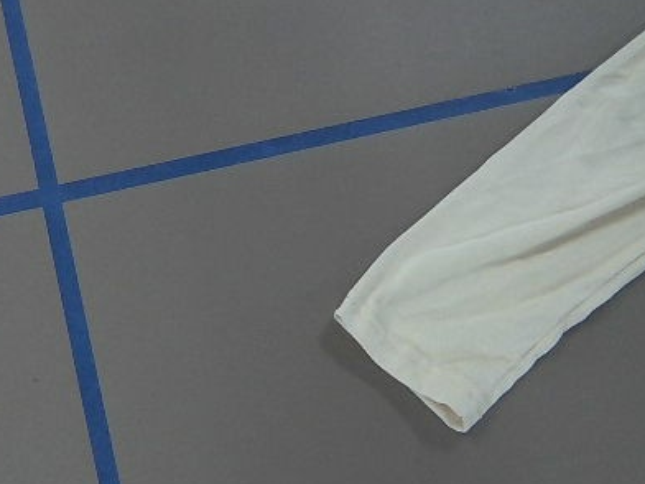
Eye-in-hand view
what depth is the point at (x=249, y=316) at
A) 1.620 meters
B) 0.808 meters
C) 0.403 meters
C
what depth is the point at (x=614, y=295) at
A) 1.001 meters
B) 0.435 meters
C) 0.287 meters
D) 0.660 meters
B
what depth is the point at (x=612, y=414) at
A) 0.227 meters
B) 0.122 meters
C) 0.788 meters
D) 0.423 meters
D
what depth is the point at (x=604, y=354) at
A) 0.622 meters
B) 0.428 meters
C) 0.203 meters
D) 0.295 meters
B
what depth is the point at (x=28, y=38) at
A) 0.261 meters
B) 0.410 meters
B
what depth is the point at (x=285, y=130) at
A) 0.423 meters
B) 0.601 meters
A
